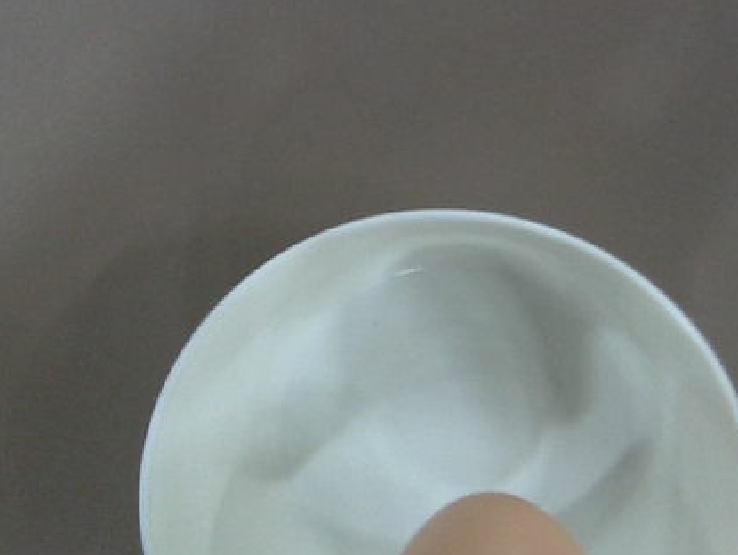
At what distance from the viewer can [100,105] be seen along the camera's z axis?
217mm

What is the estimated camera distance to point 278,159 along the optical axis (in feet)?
0.702

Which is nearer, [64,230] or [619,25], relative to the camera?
[619,25]

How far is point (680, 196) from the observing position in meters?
0.202

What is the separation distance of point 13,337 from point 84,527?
55 millimetres

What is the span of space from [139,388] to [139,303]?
0.023m

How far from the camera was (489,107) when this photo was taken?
0.673 feet

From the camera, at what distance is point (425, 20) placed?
0.668 ft

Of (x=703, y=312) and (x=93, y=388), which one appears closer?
(x=703, y=312)

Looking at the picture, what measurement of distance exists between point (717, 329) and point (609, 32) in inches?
3.17

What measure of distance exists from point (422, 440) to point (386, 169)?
0.071 metres

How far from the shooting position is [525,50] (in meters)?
0.202

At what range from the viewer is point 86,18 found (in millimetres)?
214

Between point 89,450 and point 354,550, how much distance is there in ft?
0.248

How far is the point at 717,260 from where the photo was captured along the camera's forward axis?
0.203m

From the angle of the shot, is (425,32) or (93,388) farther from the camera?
(93,388)

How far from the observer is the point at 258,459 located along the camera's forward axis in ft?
0.704

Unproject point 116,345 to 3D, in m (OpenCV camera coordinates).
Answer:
(-0.066, 0.018, 0.226)

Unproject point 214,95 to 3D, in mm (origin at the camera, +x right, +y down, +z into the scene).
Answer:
(-39, -47, 213)

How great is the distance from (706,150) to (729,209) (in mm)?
16

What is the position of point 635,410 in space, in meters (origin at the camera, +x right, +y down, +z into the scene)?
(0.065, 0.033, 0.201)
